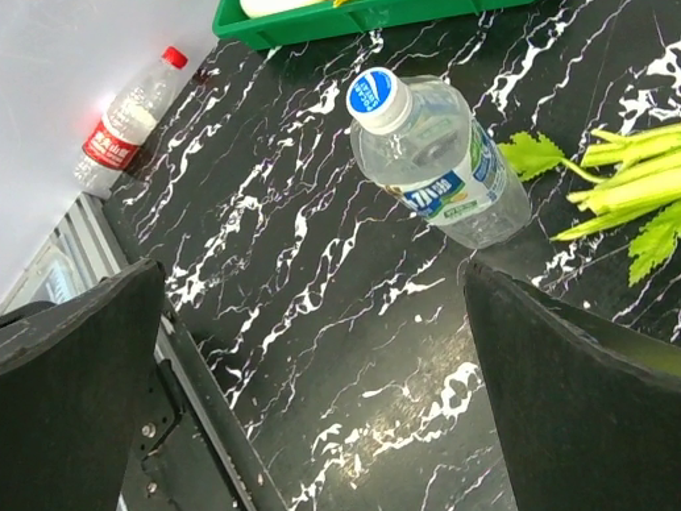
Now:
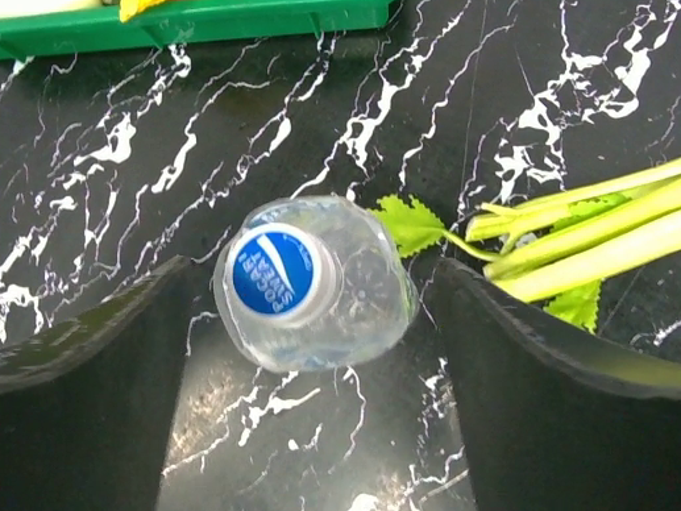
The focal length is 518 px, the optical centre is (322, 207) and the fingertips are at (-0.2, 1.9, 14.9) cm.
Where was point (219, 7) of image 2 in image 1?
out of view
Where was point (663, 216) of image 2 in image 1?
out of view
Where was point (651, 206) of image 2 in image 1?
out of view
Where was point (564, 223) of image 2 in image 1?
[673, 149]
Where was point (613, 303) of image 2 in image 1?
out of view
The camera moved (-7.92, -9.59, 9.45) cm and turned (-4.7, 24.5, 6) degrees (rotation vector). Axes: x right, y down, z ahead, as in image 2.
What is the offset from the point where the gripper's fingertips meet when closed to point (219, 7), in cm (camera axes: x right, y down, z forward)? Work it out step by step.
Match in image 1: out of view, so can't triangulate
Estimated depth ≈ 33.3 cm
Right of the camera ≈ -6.7 cm
Down from the camera ≈ -13.0 cm
Offset = (right, down, depth) − fingertips = (-6.7, -13.0, 33.3) − (-0.2, 1.9, 14.9) = (-6.5, -14.9, 18.4) cm
Between the fingers? no
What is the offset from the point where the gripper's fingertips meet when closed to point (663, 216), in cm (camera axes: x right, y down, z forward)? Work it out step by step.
Match in image 1: out of view, so can't triangulate
Estimated depth ≈ 28.8 cm
Right of the camera ≈ 19.2 cm
Down from the camera ≈ 0.5 cm
Offset = (right, down, depth) − fingertips = (19.2, 0.5, 28.8) − (-0.2, 1.9, 14.9) = (19.4, -1.4, 13.9) cm
Between the fingers? no
